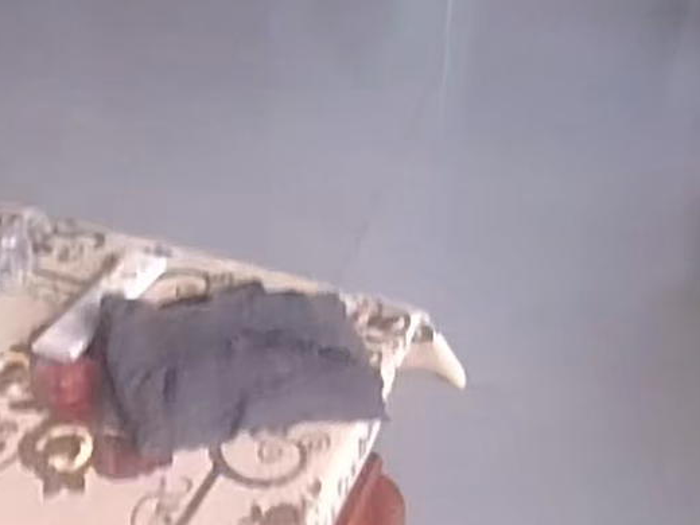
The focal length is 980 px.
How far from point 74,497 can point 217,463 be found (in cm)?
9.4

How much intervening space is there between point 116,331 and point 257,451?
0.466 ft

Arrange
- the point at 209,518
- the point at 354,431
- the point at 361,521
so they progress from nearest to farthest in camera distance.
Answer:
1. the point at 209,518
2. the point at 354,431
3. the point at 361,521

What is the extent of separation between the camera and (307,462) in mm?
682

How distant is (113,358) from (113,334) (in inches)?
0.80

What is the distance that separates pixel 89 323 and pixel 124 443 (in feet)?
0.427

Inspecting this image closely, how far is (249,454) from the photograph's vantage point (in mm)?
686

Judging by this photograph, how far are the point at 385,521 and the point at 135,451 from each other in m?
0.337

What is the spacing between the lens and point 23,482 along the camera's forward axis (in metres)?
0.659

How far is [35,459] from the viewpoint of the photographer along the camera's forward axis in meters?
0.674

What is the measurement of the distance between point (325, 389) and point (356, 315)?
0.118 metres

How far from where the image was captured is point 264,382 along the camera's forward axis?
72.2 cm

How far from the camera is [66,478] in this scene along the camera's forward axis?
66.1 centimetres

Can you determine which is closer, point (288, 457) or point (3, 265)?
point (288, 457)

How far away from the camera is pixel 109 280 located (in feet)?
2.681

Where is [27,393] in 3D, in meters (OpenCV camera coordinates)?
(-0.234, 0.096, 0.727)

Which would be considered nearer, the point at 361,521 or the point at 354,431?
the point at 354,431

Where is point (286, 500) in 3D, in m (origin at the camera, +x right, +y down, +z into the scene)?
(-0.042, 0.157, 0.653)

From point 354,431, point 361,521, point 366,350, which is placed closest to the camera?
point 354,431

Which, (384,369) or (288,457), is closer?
(288,457)

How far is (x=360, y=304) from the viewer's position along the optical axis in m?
0.837

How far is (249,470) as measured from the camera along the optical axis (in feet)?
2.218

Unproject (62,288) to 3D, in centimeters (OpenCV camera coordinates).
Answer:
(-24.1, 2.2, 83.9)
